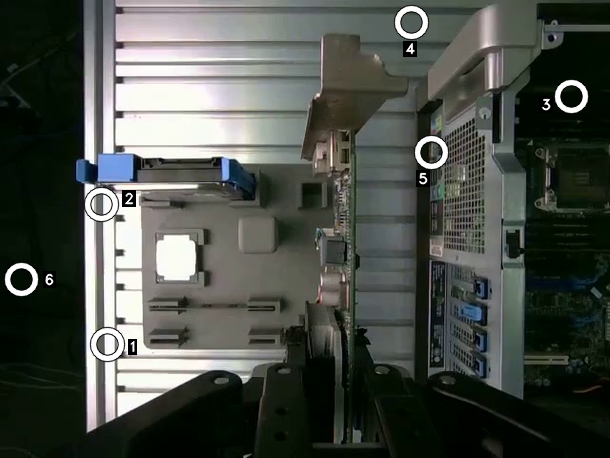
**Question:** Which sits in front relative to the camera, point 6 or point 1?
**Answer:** point 1

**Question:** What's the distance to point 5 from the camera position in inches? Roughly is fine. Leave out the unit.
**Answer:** 16

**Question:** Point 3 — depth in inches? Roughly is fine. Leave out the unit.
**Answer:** 16

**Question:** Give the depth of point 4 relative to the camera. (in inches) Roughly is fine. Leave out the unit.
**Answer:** 17

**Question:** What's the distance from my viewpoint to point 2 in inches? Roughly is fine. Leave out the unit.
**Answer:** 17

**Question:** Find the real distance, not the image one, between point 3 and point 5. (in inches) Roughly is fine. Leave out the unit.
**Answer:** 7

